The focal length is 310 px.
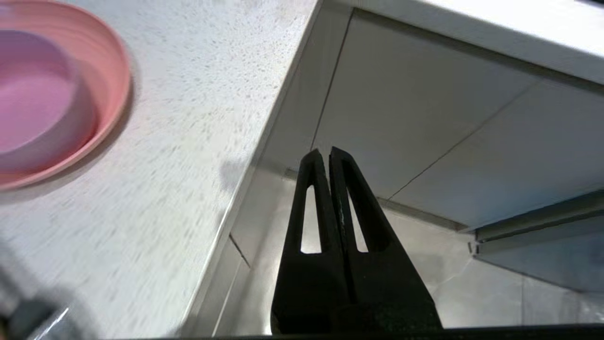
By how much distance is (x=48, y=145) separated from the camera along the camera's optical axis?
0.766ft

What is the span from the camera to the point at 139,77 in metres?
0.31

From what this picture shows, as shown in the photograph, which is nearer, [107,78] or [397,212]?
[107,78]

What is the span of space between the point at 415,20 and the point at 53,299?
0.52m

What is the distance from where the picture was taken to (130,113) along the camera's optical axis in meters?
0.30

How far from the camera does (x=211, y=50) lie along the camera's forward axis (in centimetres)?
33.5

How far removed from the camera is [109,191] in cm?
26.7

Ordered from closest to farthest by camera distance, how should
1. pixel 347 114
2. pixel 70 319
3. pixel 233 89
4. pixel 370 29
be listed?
pixel 70 319 → pixel 233 89 → pixel 370 29 → pixel 347 114

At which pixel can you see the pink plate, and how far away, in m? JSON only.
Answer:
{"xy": [110, 71], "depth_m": 0.292}

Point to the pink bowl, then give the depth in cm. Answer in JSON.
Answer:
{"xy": [33, 103], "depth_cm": 27.8}

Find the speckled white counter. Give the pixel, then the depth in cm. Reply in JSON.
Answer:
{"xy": [188, 141], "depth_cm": 29.1}

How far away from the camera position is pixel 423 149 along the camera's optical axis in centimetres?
75.1

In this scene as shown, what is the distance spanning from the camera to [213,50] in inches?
13.18

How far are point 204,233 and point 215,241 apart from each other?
1.2 cm

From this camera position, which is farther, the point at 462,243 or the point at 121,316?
the point at 462,243

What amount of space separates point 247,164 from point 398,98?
440 millimetres

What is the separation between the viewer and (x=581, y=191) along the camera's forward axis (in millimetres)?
719

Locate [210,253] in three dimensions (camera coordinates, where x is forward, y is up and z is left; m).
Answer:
(0.257, -0.065, 0.076)

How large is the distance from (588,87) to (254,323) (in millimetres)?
1015

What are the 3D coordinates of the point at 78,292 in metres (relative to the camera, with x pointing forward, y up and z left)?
(0.237, -0.090, 0.173)

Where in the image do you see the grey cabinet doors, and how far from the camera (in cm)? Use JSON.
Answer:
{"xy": [425, 117], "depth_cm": 64.7}
